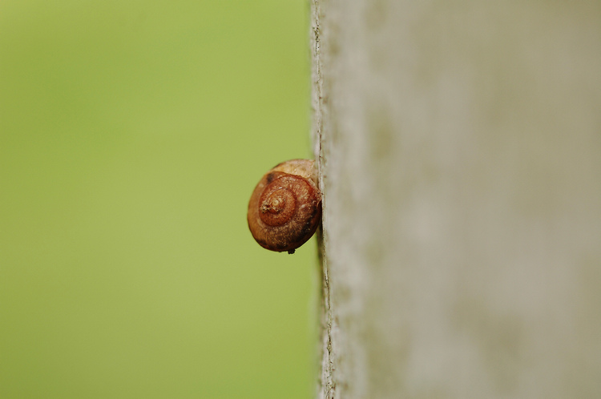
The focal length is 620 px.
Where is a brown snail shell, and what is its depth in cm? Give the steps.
Position in the image: (285, 206)
Edges: (270, 250), (302, 159)
Apparent size = sqrt((302 - 270)^2 + (250 - 159)^2) = 96 px
Real size ≈ 1.5 cm
Depth = focal length * real size / apparent size = 620 * 1.5 / 96 = 9.7 cm
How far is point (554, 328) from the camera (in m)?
0.059
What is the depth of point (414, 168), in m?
0.064
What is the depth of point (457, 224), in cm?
6.3
